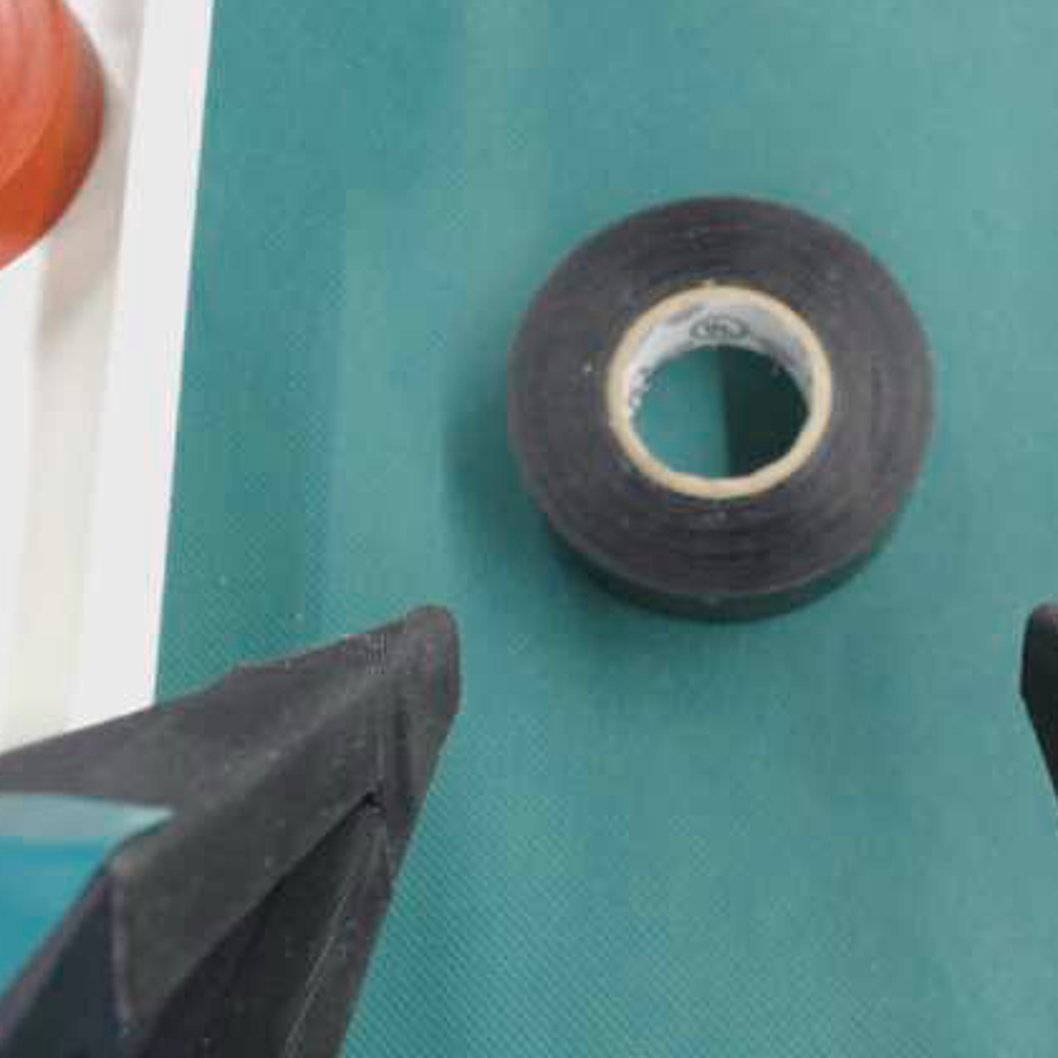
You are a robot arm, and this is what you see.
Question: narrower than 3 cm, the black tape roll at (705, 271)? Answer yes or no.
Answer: No.

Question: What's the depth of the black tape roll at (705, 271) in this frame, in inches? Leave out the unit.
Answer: 10.5

